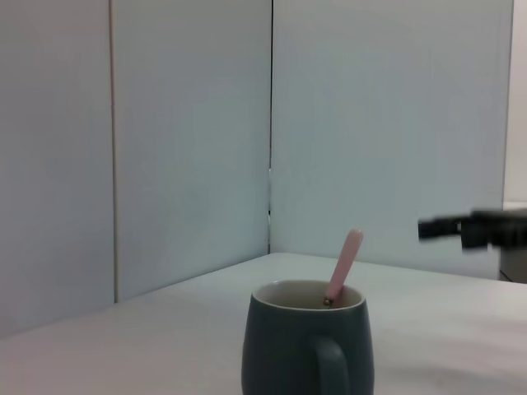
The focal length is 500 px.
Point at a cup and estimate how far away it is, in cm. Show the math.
Location: (305, 339)
Endpoints: (245, 337), (370, 337)
Apparent size = 370 - 245 = 125 px
Physical size ≈ 8.1 cm
Depth = focal length × physical size / apparent size = 500 × 8.1 / 125 = 32.4 cm
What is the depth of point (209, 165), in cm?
79.5
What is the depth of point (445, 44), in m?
0.79
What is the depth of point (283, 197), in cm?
96.6
